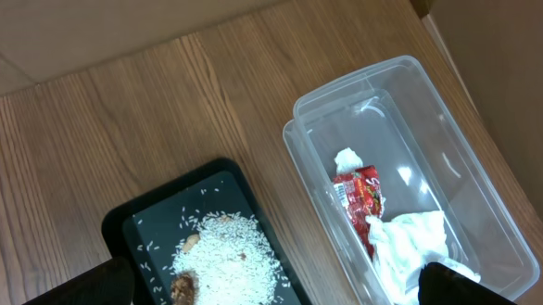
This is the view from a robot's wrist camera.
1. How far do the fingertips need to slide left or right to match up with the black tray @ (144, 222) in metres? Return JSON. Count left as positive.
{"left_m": 0.181}
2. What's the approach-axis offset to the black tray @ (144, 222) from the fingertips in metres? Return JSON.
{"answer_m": 0.259}
